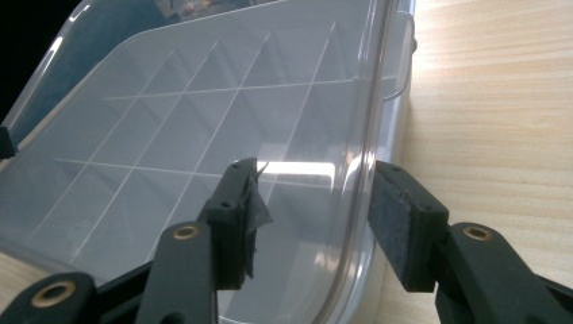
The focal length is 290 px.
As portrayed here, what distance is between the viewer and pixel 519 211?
0.17 m

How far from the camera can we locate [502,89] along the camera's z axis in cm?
22.3

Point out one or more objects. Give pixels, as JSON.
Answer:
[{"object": "lid", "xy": [203, 122]}]

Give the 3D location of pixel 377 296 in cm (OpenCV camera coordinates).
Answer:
(5.1, 7.6, 16.4)

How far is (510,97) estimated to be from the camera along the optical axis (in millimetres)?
216

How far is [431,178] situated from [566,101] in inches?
4.19

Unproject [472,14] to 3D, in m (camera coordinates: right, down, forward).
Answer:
(0.180, -0.143, 0.282)

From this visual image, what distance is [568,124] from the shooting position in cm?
19.1

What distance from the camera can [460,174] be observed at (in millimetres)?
196

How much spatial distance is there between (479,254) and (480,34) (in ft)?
0.91

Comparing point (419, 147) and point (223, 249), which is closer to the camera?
point (223, 249)

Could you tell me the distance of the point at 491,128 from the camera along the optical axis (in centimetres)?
20.7

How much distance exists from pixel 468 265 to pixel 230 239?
0.172 feet

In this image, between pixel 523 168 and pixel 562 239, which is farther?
pixel 523 168

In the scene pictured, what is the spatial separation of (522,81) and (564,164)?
76 mm

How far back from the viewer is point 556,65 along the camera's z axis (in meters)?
0.22

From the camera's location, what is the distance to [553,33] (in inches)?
9.32

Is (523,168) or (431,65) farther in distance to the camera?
(431,65)
